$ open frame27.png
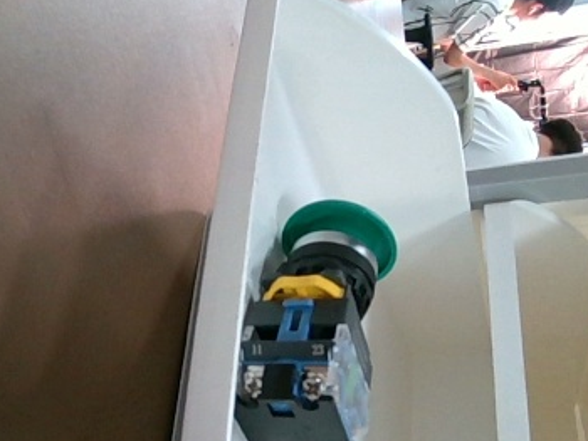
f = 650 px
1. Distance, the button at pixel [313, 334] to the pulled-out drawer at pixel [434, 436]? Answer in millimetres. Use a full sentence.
The Euclidean distance from the button at pixel [313, 334] to the pulled-out drawer at pixel [434, 436] measures 168 mm.
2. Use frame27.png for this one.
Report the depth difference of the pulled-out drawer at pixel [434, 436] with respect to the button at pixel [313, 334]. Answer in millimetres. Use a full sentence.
The camera's distance to the pulled-out drawer at pixel [434, 436] is greater than its distance to the button at pixel [313, 334] by 132 mm.
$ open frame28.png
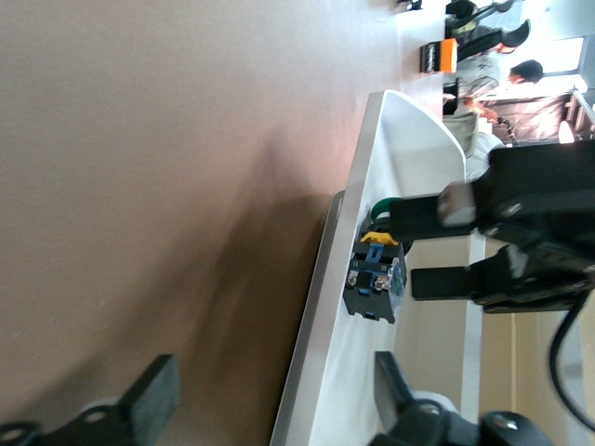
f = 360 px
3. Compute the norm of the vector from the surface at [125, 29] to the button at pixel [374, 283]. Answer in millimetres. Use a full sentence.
The Euclidean distance from the surface at [125, 29] to the button at pixel [374, 283] measures 205 mm.
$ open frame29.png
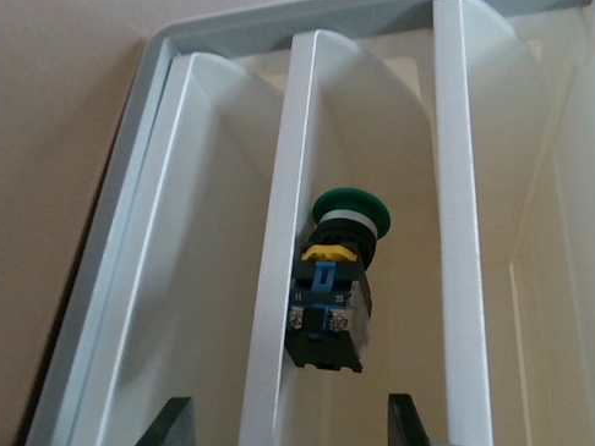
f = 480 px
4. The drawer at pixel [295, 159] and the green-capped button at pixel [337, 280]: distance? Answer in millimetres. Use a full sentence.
The green-capped button at pixel [337, 280] lies at a distance from the drawer at pixel [295, 159] of about 54 mm.
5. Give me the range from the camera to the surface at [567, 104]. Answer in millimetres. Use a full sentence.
The surface at [567, 104] appears at a camera distance of 242 mm.
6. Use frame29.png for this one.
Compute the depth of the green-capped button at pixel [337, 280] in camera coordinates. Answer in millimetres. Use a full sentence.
The green-capped button at pixel [337, 280] is at a depth of 188 mm.
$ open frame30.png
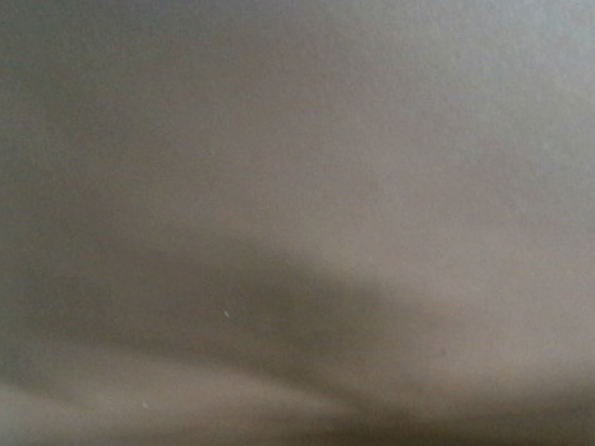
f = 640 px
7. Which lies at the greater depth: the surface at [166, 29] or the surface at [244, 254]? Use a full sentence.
Of the surface at [166, 29] and the surface at [244, 254], the one with the larger depth is the surface at [244, 254].
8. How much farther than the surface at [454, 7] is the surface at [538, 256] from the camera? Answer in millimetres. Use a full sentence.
Depth-wise, the surface at [538, 256] exceeds the surface at [454, 7] by 28 mm.
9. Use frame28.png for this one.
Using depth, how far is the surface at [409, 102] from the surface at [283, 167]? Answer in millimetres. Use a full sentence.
A straight line from the surface at [409, 102] to the surface at [283, 167] would be 127 mm long.
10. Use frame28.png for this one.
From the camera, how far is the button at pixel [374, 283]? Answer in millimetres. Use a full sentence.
The image puts the button at pixel [374, 283] at a depth of 252 mm.
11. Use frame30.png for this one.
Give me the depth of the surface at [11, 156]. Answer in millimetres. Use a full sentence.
From the lens, the surface at [11, 156] is about 171 mm away.
